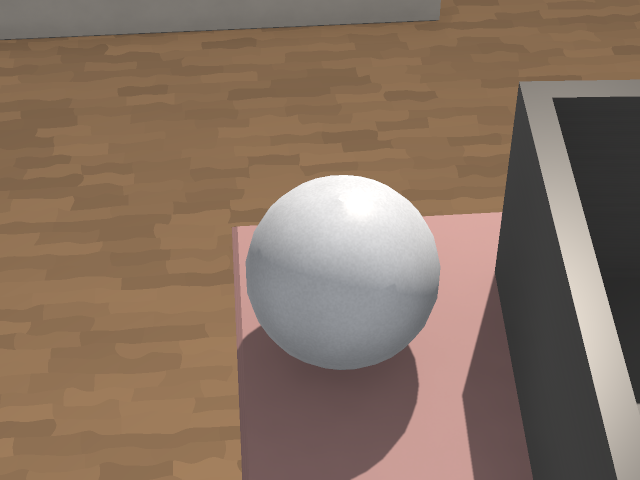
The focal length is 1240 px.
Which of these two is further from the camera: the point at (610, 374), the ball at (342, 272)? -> the ball at (342, 272)
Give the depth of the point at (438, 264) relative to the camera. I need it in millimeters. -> 357 mm
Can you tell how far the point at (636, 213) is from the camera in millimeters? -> 378 mm
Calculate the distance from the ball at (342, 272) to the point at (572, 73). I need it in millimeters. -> 1593 mm
